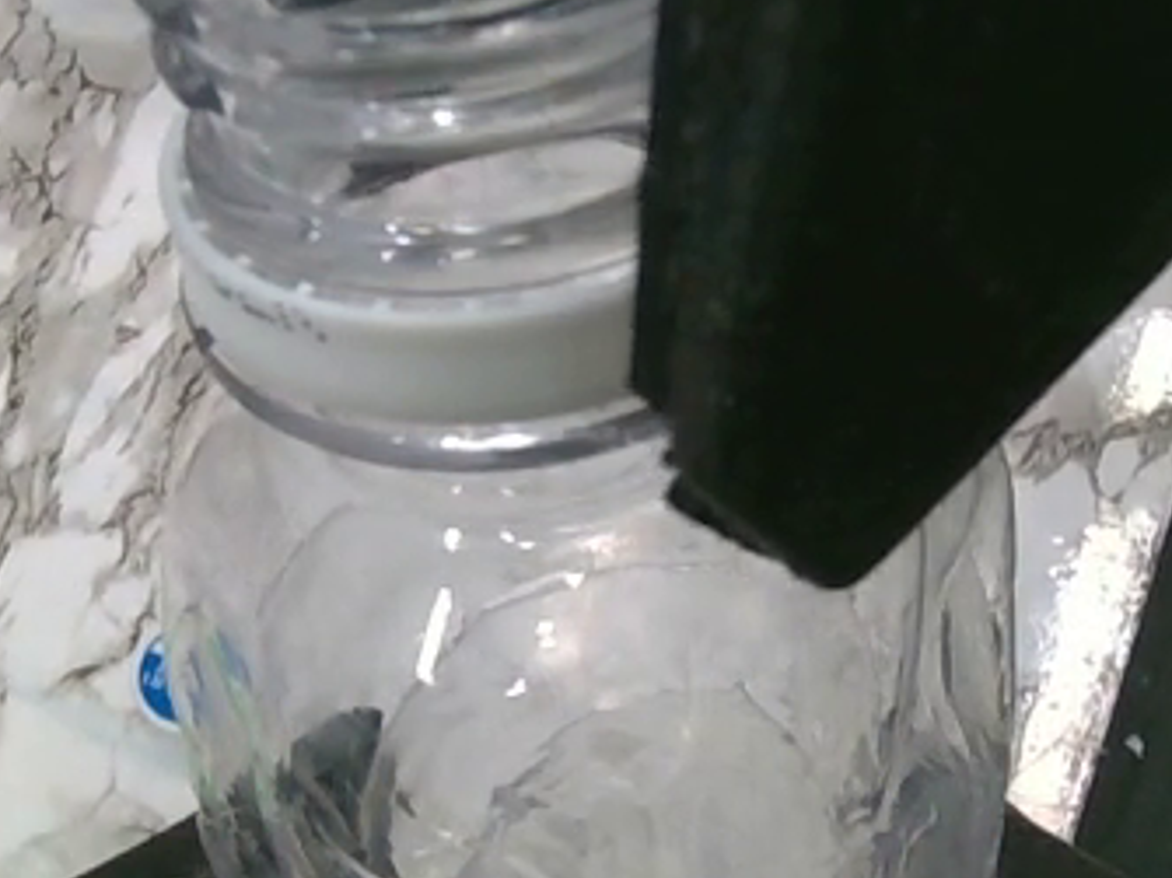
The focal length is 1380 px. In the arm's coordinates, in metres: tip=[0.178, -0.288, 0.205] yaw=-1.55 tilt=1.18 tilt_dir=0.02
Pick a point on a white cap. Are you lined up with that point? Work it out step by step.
White cap: pixel (344, 351)
Where the gripper would land, going straight down: (625, 742)
Gap right in the picture: about -0.011 m
Gap up in the picture: about 0.003 m
Picture right, in the arm's axes = (cos(yaw), sin(yaw)) = (cos(-1.55), sin(-1.55)) = (0.021, -1.000)
Picture up, in the arm's axes = (-sin(yaw), cos(yaw)) = (1.000, 0.021)
Move = gap right * picture right + gap up * picture up = -0.011 * (0.021, -1.000) + 0.003 * (1.000, 0.021) = (0.003, 0.011) m
New position = tip + move = (0.178, -0.288) + (0.003, 0.011) = (0.181, -0.277) m
Distance to move = sqrt(0.003^2 + 0.011^2) = 0.011 m
Lined up (within 0.02 m)? 0.011 < 0.02, so yes
